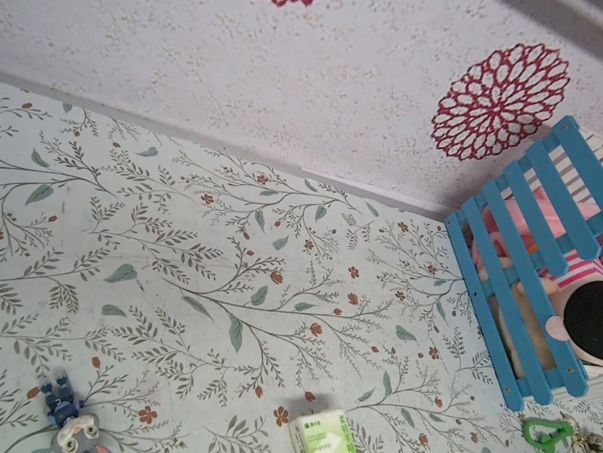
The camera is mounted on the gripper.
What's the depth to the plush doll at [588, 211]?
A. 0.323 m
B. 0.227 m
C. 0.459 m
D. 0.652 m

C

